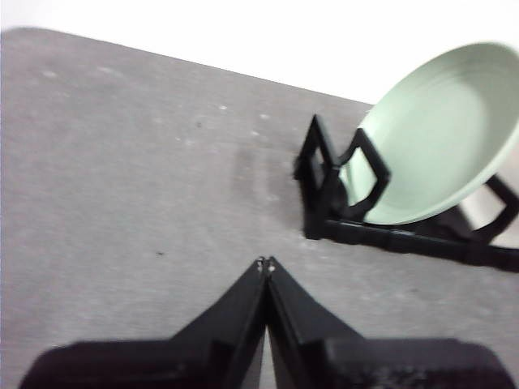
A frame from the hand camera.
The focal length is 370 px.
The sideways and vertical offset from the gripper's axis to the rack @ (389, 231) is 118 mm right and 84 mm down.
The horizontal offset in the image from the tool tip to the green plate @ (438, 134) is 168 mm right.
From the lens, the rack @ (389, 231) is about 352 mm away.
